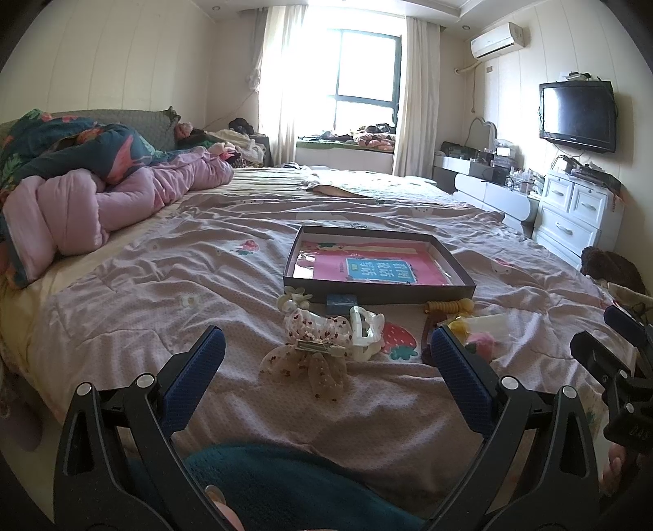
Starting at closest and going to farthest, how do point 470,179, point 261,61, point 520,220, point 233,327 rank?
point 233,327 < point 520,220 < point 470,179 < point 261,61

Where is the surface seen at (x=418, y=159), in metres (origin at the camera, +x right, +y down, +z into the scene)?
(1.112, -1.199, 2.704)

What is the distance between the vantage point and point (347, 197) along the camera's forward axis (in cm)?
100.9

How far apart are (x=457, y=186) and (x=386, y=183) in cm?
127.9

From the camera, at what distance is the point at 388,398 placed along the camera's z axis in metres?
0.21

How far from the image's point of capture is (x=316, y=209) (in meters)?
0.78

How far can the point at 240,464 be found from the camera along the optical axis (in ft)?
0.40

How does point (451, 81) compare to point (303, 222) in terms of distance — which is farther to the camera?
point (451, 81)

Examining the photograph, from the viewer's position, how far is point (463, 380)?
0.241ft

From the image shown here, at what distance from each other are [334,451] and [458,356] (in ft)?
0.53

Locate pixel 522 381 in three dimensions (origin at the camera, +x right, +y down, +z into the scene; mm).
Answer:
(230, 143, 201)

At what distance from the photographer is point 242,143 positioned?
2.25 metres

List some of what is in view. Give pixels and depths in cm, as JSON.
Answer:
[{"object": "bed", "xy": [171, 286], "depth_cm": 33.6}, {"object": "bow", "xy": [315, 346], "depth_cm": 22.8}]

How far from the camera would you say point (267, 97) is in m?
2.44

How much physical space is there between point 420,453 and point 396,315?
0.20m

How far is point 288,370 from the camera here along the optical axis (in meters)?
0.22

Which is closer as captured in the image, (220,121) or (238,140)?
(238,140)

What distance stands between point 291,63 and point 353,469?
3309 mm
